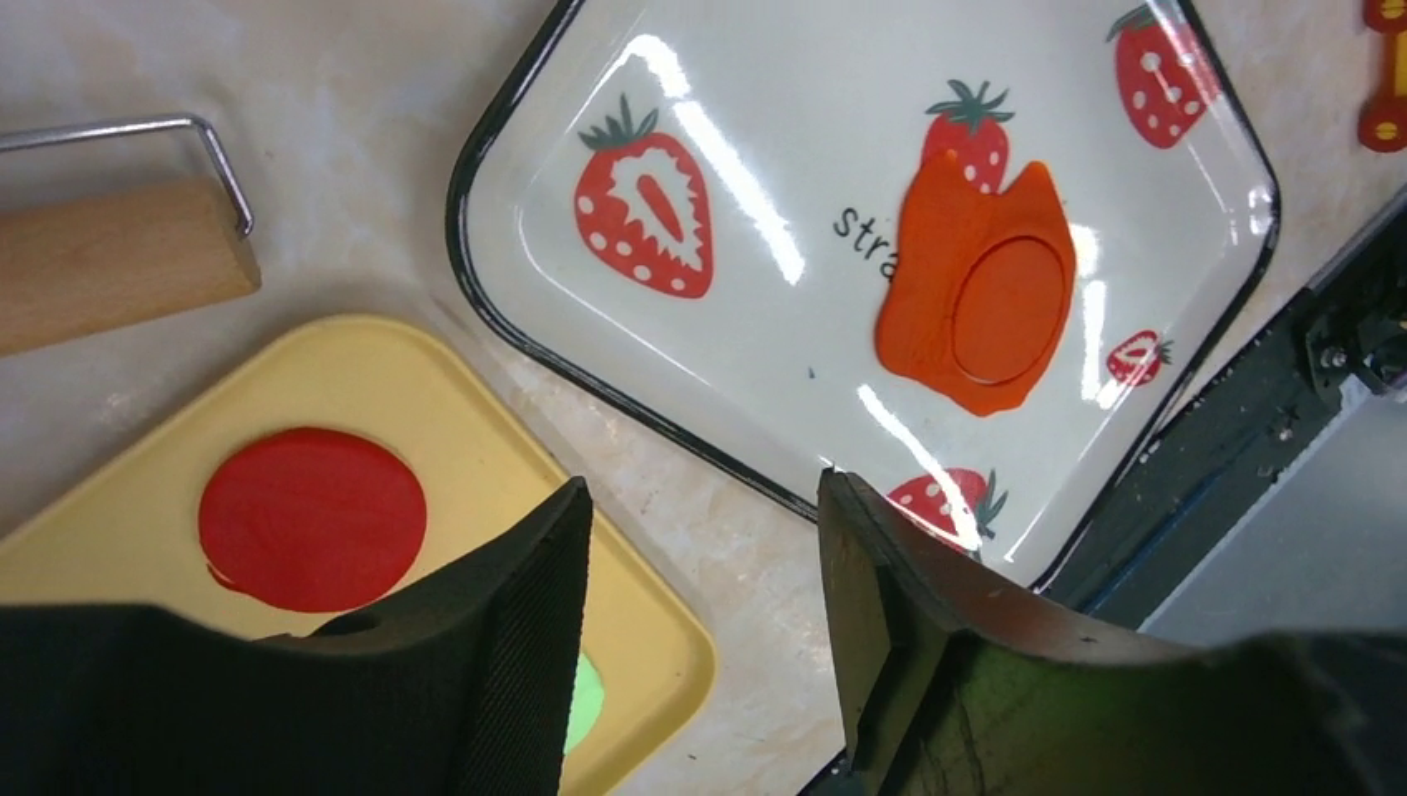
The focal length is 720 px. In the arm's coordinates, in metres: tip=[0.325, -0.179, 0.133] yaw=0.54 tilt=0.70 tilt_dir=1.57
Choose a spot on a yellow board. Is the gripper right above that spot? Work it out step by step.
Yellow board: pixel (354, 373)
Where the gripper would land: (587, 371)
Gap right in the image: about -0.072 m
Gap up in the image: about 0.006 m
Image right, in the arm's axes = (cos(yaw), sin(yaw)) = (cos(0.54), sin(0.54)) = (0.858, 0.514)
Image up, in the arm's axes = (-sin(yaw), cos(yaw)) = (-0.514, 0.858)
Move = gap right * image right + gap up * image up = -0.072 * (0.858, 0.514) + 0.006 * (-0.514, 0.858) = (-0.065, -0.032) m
Goal = tip + move = (0.325, -0.179) + (-0.065, -0.032) = (0.260, -0.211) m
Distance to move = sqrt((-0.065)^2 + (-0.032)^2) = 0.072 m
Lined up (within 0.02 m)? 0.072 >= 0.02, so no
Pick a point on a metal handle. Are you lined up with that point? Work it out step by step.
Metal handle: pixel (115, 128)
Where the gripper would land: (587, 371)
Gap right in the image: about -0.114 m
Gap up in the image: about 0.074 m
Image right, in the arm's axes = (cos(yaw), sin(yaw)) = (cos(0.54), sin(0.54)) = (0.858, 0.514)
Image up, in the arm's axes = (-sin(yaw), cos(yaw)) = (-0.514, 0.858)
Move = gap right * image right + gap up * image up = -0.114 * (0.858, 0.514) + 0.074 * (-0.514, 0.858) = (-0.136, 0.005) m
Goal = tip + move = (0.325, -0.179) + (-0.136, 0.005) = (0.189, -0.174) m
Distance to move = sqrt((-0.136)^2 + 0.005^2) = 0.136 m
Lined up (within 0.02 m)? 0.136 >= 0.02, so no
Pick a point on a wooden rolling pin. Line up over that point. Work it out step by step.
Wooden rolling pin: pixel (125, 257)
Where the gripper would land: (587, 371)
Gap right in the image: about -0.114 m
Gap up in the image: about 0.045 m
Image right, in the arm's axes = (cos(yaw), sin(yaw)) = (cos(0.54), sin(0.54)) = (0.858, 0.514)
Image up, in the arm's axes = (-sin(yaw), cos(yaw)) = (-0.514, 0.858)
Move = gap right * image right + gap up * image up = -0.114 * (0.858, 0.514) + 0.045 * (-0.514, 0.858) = (-0.121, -0.020) m
Goal = tip + move = (0.325, -0.179) + (-0.121, -0.020) = (0.204, -0.199) m
Distance to move = sqrt((-0.121)^2 + (-0.020)^2) = 0.123 m
Lined up already (within 0.02 m)? 0.123 >= 0.02, so no
